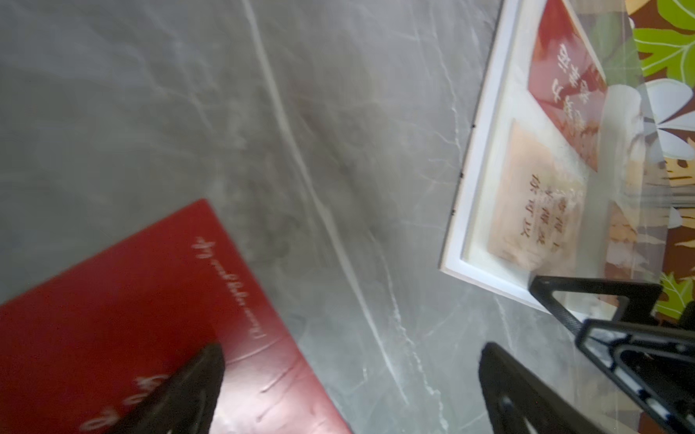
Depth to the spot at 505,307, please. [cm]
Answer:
21.1
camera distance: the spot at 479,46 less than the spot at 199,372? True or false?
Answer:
False
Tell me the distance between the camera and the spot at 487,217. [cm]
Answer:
18.6
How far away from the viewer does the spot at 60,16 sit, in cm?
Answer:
7.3
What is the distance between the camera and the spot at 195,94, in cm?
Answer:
9.2
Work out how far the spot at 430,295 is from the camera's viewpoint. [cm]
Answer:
16.2
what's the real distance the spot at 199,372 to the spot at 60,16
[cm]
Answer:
10.4
